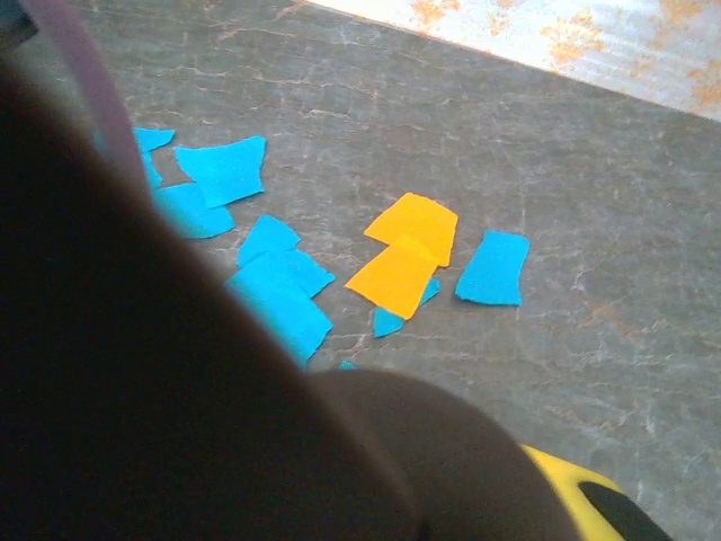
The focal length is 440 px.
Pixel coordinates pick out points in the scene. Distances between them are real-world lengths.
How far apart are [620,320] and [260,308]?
25.6cm

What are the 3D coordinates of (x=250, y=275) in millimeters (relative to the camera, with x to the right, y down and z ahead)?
(-80, 6, 309)

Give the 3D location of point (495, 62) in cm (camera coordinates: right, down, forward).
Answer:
(13.4, -21.1, 45.2)

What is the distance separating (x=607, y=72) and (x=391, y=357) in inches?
14.53

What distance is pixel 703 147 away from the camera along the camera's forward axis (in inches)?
16.34

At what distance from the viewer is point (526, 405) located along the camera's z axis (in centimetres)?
28.1

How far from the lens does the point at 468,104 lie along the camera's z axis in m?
0.42

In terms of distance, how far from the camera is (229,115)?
0.38 m

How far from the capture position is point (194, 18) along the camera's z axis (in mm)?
447

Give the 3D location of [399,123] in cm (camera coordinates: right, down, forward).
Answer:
(3.1, -12.9, 39.6)

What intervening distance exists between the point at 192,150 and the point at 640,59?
422 mm

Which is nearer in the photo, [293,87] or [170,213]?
[170,213]

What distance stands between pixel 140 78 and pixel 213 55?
7.1 centimetres

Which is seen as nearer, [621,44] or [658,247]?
[658,247]

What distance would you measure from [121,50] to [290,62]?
159 millimetres

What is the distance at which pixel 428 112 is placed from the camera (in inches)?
15.99

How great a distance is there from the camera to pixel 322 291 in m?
0.31

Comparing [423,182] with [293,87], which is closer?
[423,182]

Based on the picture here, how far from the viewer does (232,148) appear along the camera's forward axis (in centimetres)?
36.4

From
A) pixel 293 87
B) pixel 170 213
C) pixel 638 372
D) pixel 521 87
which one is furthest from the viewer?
pixel 521 87

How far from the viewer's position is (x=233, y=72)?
411mm

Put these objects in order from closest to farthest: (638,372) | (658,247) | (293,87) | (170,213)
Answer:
(638,372) < (170,213) < (658,247) < (293,87)

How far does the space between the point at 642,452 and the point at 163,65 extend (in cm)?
49.1
